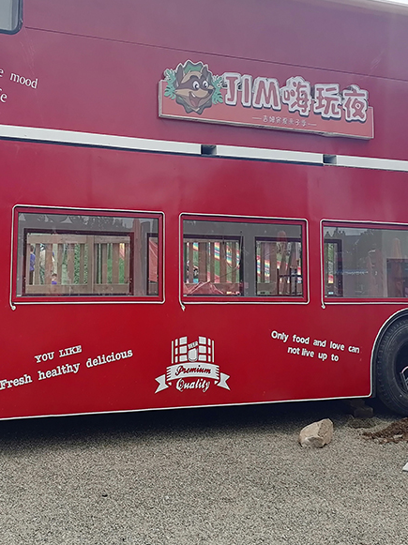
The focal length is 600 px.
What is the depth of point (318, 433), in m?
5.631
